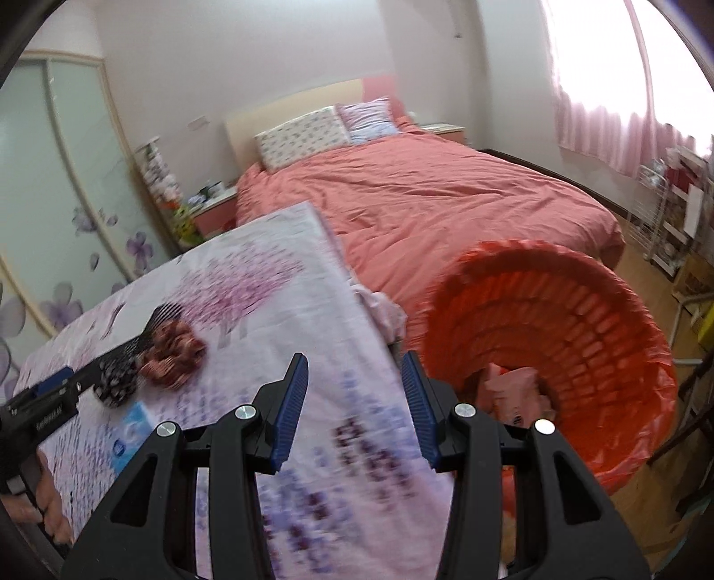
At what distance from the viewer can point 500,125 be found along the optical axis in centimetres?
226.0

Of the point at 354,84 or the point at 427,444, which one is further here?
the point at 354,84

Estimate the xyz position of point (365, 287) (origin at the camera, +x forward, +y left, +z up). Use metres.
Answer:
(0.650, -0.020, 0.009)

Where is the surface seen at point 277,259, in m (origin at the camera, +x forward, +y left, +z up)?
(0.355, 0.106, 0.041)

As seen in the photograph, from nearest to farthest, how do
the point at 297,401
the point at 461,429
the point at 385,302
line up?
1. the point at 461,429
2. the point at 297,401
3. the point at 385,302

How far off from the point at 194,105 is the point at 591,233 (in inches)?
102.54

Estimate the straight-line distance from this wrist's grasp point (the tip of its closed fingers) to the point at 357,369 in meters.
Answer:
0.075

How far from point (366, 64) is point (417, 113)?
695mm

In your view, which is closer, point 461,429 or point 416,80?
point 461,429

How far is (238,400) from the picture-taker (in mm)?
201

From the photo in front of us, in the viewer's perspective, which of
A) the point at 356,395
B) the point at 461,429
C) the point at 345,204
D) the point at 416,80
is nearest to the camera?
the point at 461,429

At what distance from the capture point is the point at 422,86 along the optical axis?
2039 millimetres

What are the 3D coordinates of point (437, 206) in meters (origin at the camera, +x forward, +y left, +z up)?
(0.911, -0.284, 0.297)

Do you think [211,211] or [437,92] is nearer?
[211,211]

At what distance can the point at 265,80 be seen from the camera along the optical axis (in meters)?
1.633

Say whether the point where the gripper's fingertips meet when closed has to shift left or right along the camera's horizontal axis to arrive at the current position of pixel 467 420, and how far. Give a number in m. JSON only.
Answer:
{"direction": "right", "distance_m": 0.031}

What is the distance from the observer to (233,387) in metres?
0.212

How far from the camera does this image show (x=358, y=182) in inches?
50.05

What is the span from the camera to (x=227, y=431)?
0.211 ft

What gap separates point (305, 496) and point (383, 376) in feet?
0.334

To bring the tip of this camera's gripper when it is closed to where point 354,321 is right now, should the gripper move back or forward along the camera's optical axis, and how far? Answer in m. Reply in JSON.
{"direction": "forward", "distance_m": 0.110}

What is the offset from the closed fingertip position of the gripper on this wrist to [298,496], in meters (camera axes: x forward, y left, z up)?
(0.006, 0.038, -0.094)

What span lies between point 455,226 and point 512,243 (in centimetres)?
51.8

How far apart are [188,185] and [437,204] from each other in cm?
206.4

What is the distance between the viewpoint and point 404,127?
1967mm

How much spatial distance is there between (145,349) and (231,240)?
257mm

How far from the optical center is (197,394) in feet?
0.696
